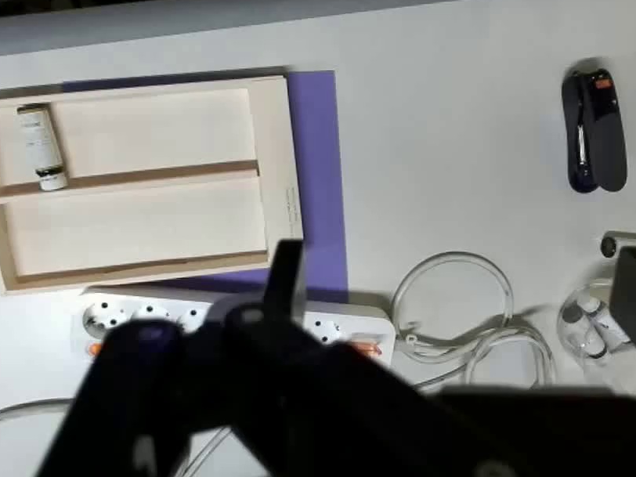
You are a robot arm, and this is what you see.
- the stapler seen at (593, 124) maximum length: 5 in
